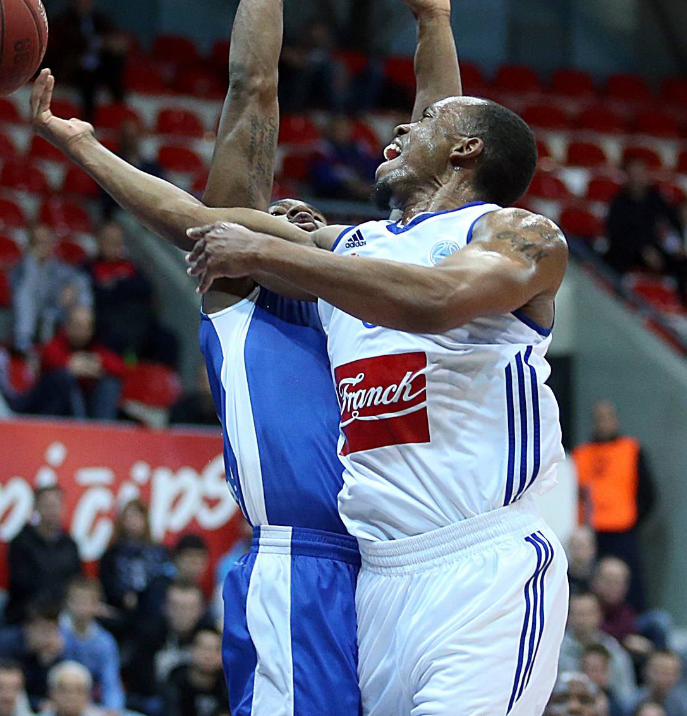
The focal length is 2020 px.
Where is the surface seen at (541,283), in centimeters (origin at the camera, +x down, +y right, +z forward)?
(-17, 45, 457)

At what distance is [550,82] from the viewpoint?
69.4 ft

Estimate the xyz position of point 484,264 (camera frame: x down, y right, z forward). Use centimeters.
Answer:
(-21, 31, 446)

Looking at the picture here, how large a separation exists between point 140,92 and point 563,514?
6.87 metres

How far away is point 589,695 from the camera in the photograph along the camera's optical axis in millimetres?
7280

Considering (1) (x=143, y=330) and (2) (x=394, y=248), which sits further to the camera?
(1) (x=143, y=330)

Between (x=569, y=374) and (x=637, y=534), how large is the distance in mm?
2137

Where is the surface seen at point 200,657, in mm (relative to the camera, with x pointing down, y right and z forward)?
(1551, -740, 10456)

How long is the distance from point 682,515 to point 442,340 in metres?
10.3

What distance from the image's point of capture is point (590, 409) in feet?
52.0

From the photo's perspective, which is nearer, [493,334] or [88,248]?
[493,334]

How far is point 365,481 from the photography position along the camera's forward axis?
4.72m

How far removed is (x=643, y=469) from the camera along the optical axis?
14.3 meters

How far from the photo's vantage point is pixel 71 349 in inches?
527

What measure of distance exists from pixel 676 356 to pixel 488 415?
10.6m

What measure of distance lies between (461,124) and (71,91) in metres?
13.1

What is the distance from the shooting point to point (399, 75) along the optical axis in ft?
65.2

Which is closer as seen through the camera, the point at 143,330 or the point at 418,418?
the point at 418,418

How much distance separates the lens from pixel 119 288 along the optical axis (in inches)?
558

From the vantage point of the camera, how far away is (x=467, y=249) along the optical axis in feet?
14.8

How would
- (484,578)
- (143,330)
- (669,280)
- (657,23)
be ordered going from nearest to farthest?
(484,578), (143,330), (669,280), (657,23)

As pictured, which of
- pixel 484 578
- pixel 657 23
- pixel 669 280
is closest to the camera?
pixel 484 578

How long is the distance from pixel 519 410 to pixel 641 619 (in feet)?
27.0
